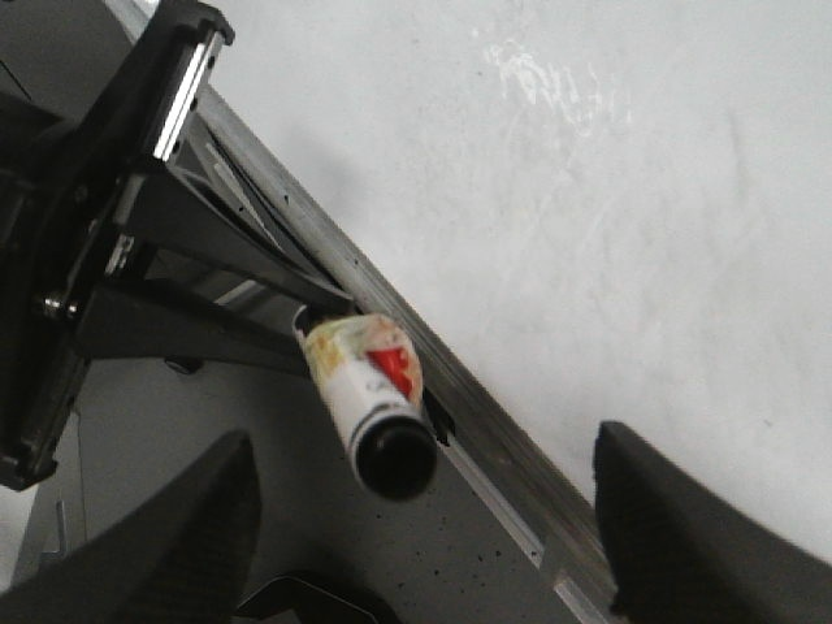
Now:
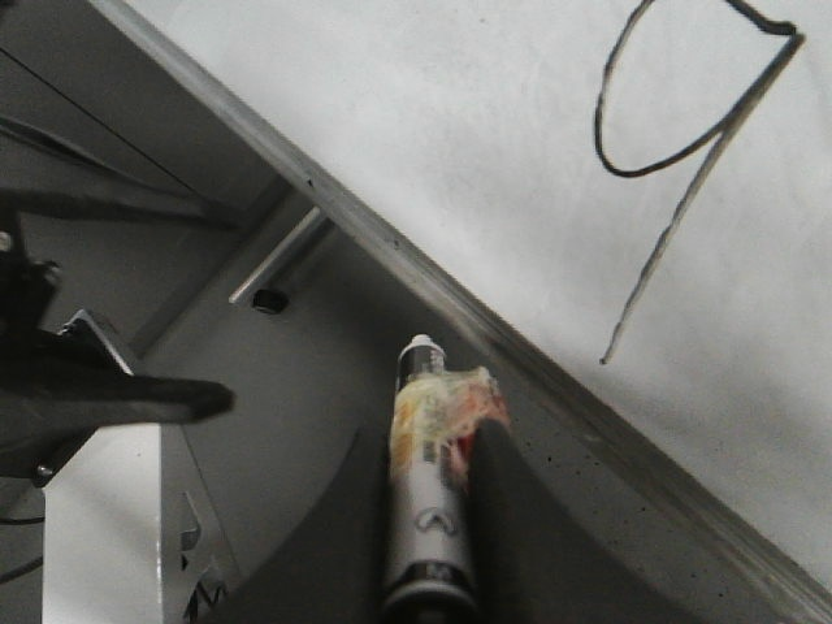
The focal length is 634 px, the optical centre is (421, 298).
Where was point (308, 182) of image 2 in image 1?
[284, 197]
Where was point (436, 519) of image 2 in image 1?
moved
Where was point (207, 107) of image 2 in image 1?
[202, 118]
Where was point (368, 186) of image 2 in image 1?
[341, 206]
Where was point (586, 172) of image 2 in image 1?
[543, 209]
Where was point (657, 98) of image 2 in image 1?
[612, 153]
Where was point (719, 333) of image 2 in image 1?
[634, 362]
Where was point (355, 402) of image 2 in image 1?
hidden
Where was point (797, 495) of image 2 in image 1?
hidden
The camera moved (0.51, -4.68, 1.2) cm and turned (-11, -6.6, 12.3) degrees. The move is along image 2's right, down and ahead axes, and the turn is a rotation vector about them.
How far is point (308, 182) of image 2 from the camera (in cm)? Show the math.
Match in image 1: (284, 197)
Lens distortion: small
Without the rotation = (284, 197) rotated by (11, 6.6, -12.3) degrees = (322, 96)
Disparity in y = 96 - 182 = -86 px
Pixels from centre = 96 - 298 = -202 px
Depth = (focal length * move down - pixels from centre * move ahead) / disparity = (634 * (-4.68) - (-202) * 1.2) / (-86) = (-2967.12 - (-242.4)) / (-86) = -2724.72 / (-86) = 31.7 cm
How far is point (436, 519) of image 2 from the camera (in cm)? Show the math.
Match in image 1: it moved, so can't triangulate
Estimated depth ≈ 8.8 cm
